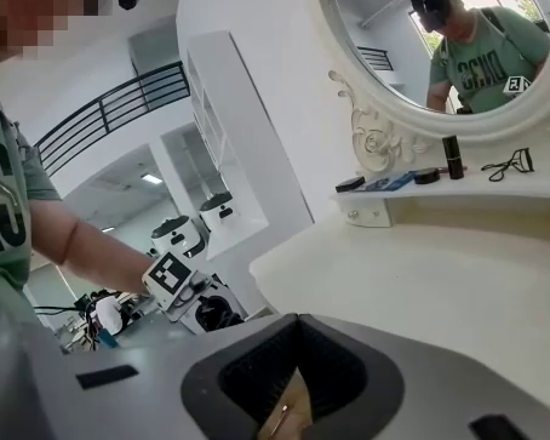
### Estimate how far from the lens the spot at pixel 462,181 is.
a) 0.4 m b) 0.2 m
b

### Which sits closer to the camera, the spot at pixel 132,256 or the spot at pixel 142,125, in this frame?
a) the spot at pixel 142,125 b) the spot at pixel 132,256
b

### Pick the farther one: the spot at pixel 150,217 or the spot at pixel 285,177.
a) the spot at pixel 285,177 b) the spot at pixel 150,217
b

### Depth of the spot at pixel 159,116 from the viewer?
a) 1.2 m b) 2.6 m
b

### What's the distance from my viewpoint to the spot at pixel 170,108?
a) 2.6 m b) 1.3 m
a

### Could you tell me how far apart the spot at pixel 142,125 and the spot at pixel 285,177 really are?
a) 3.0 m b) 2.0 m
a

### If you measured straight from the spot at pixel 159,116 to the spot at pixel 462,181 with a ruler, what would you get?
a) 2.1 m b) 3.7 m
b

